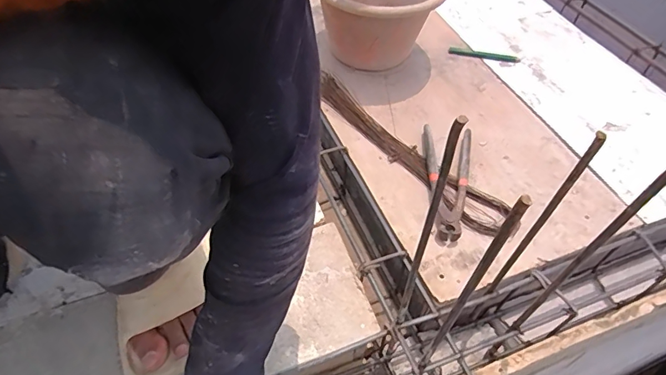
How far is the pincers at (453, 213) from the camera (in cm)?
67.0
